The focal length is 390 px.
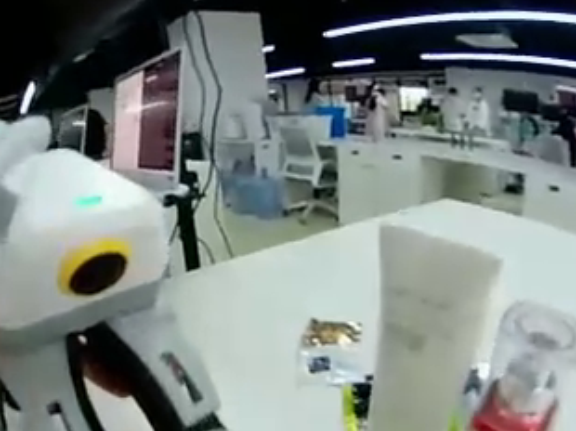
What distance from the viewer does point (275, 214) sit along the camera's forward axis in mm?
3655

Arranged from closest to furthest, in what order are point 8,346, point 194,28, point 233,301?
point 8,346 < point 233,301 < point 194,28

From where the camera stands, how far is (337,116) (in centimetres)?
383.9

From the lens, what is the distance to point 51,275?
4.23 inches

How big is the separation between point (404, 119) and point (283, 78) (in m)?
1.81

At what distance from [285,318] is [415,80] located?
556.4cm

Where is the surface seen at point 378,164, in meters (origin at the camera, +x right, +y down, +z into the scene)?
(0.667, -0.392, 2.823)

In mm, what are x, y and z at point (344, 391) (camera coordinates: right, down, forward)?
(56, 156, 327)

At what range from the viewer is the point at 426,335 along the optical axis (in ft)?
0.51

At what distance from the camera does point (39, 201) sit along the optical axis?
0.11m

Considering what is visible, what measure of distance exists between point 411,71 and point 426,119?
2.547 ft

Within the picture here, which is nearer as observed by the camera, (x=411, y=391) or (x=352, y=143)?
(x=411, y=391)

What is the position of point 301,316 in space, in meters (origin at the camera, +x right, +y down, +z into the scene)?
(0.018, 0.123, 0.468)

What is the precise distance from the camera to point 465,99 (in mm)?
4883

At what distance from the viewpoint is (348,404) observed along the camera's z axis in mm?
309

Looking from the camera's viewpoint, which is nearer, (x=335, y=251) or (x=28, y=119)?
(x=28, y=119)

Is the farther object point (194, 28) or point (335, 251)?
point (194, 28)

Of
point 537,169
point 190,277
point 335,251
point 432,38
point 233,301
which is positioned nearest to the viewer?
point 233,301

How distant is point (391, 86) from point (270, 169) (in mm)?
2728

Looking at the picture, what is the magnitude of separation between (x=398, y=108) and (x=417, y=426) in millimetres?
5616

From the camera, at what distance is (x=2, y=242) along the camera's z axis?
102mm

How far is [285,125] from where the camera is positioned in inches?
145.14

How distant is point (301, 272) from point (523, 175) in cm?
200.7
